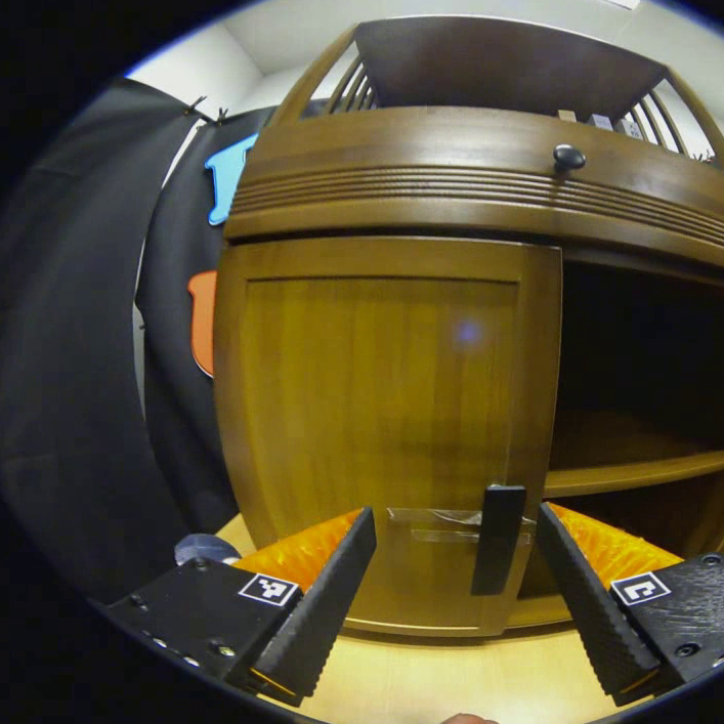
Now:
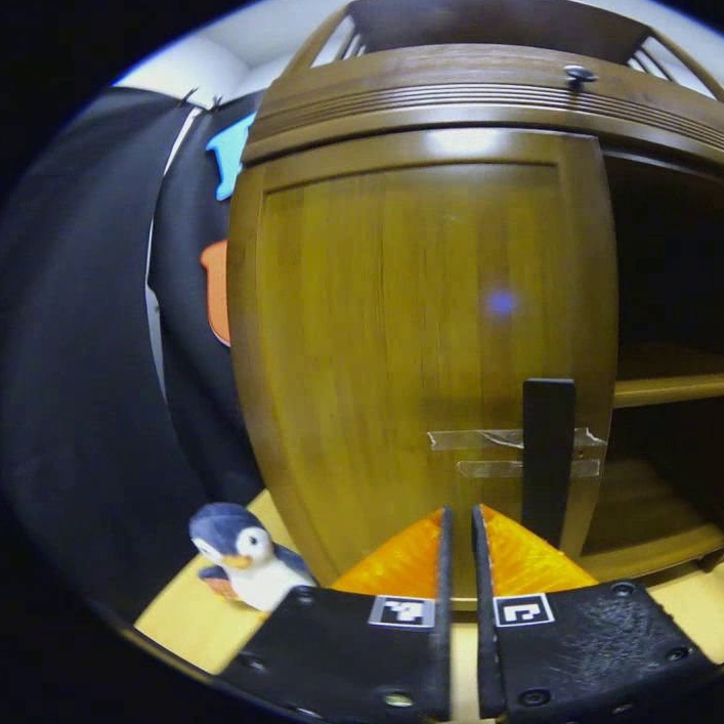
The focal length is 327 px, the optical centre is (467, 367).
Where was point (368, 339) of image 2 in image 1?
[337, 433]
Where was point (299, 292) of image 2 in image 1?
[279, 386]
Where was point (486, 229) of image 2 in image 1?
[446, 347]
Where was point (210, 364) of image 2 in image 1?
[188, 387]
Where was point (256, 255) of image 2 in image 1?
[239, 342]
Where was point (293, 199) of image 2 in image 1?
[273, 292]
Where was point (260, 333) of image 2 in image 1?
[244, 410]
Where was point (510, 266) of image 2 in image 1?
[464, 382]
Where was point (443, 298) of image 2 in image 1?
[403, 406]
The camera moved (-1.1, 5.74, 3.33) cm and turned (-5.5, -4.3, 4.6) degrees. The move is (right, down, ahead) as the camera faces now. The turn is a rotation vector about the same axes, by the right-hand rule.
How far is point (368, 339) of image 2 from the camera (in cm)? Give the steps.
Match in image 1: (337, 433)
Lens distortion: too large to triangulate
Depth by eye ~ 19.0 cm
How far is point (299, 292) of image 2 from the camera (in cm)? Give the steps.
Match in image 1: (279, 386)
Lens distortion: too large to triangulate
Depth by eye ~ 17.8 cm
